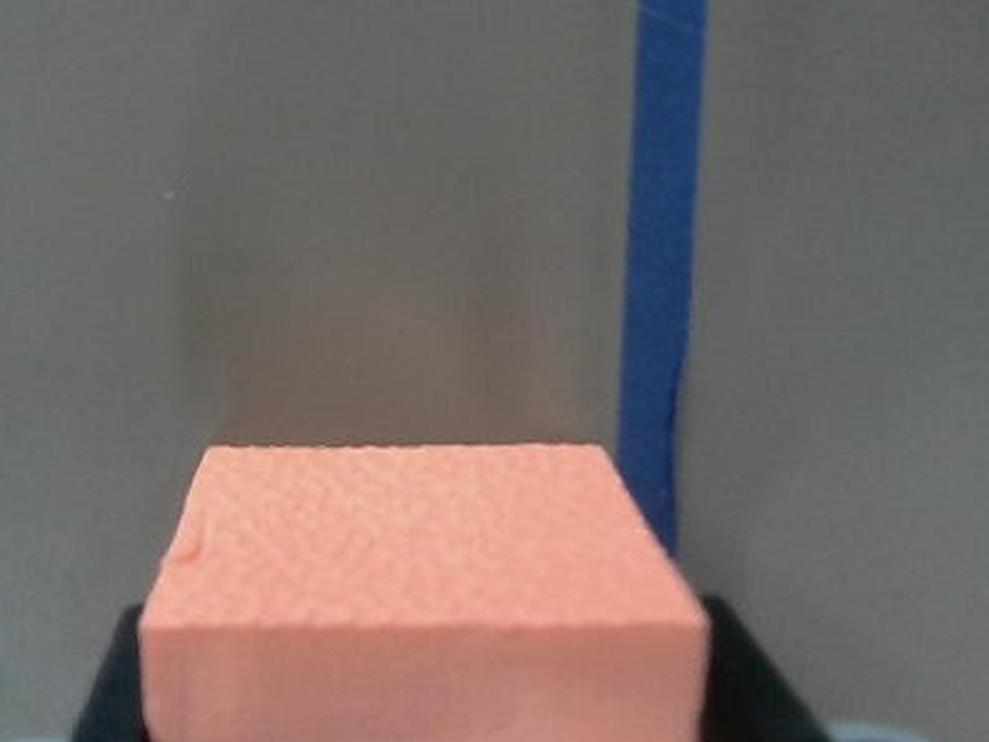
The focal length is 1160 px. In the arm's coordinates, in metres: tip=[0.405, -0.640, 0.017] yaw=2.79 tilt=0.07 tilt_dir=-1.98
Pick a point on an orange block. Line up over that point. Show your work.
Orange block: pixel (405, 640)
Where the gripper would land: (421, 656)
Gap right in the image ≈ -0.004 m
Gap up in the image ≈ 0.019 m
Image right, in the arm's axes = (cos(yaw), sin(yaw)) = (cos(2.79), sin(2.79)) = (-0.939, 0.344)
Image up, in the arm's axes = (-sin(yaw), cos(yaw)) = (-0.344, -0.939)
Move = gap right × image right + gap up × image up = -0.004 × (-0.939, 0.344) + 0.019 × (-0.344, -0.939) = (-0.003, -0.019) m
Target = tip + move = (0.405, -0.640) + (-0.003, -0.019) = (0.402, -0.659) m
Length of the move = √((-0.003)² + (-0.019)²) = 0.019 m
Lined up before the move (within 0.02 m)? 0.019 < 0.02, so yes
